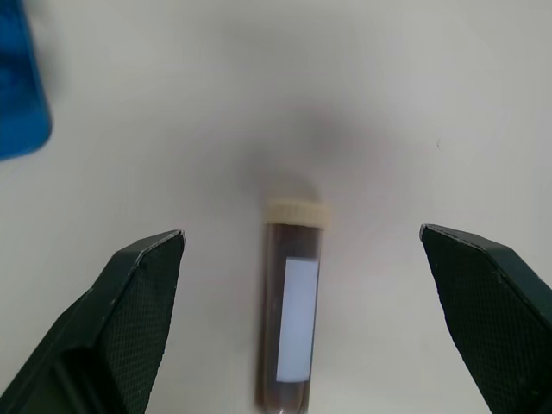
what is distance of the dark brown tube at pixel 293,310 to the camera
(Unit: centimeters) 15.8 cm, roughly.
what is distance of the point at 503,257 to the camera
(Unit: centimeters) 7.0 cm, roughly.
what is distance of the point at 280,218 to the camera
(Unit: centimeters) 16.5 cm, roughly.
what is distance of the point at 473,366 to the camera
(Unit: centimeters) 7.5 cm, roughly.
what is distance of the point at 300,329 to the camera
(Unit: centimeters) 15.8 cm, roughly.
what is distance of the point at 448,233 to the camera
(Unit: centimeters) 8.7 cm, roughly.
